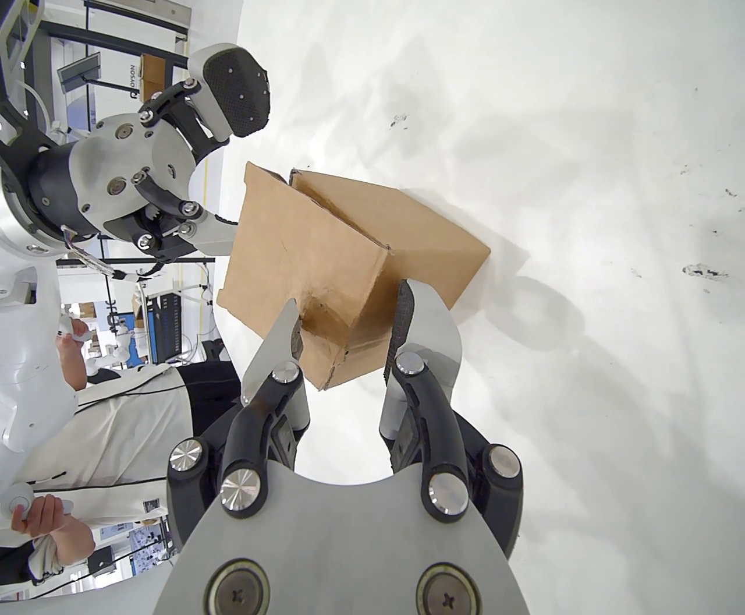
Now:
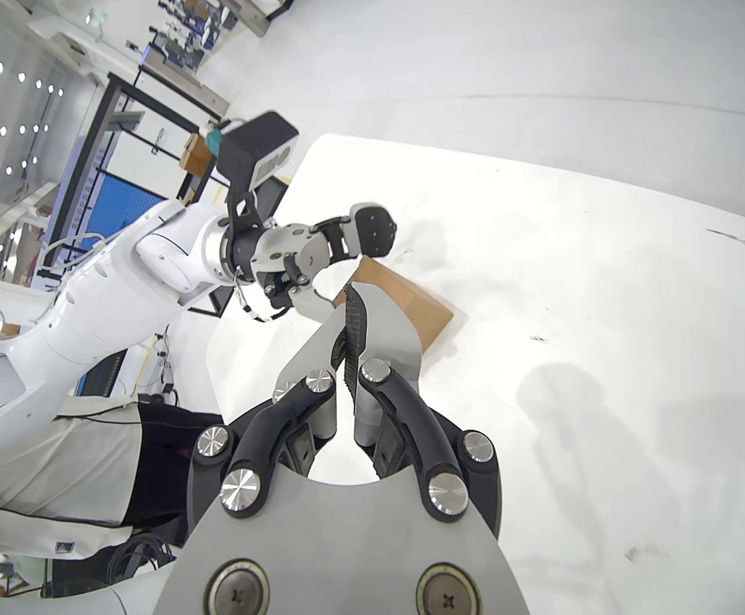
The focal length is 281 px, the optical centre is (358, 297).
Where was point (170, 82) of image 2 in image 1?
[120, 8]
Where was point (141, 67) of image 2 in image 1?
[86, 4]
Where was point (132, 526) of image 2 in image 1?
hidden
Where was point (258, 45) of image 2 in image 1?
out of view
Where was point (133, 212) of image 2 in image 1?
hidden
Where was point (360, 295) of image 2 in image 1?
moved
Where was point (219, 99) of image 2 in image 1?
[178, 8]
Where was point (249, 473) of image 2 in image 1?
on the gripper
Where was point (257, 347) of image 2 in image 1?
hidden
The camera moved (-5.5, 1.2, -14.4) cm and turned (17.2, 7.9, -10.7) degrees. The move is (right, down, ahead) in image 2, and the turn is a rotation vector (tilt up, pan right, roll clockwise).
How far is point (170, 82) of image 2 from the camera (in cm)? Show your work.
In image 1: (120, 8)
Lens distortion: too large to triangulate
Depth by eye ≈ 340.5 cm
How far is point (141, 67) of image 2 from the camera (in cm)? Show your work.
In image 1: (86, 4)
Lens distortion: too large to triangulate
Depth by eye ≈ 321.9 cm
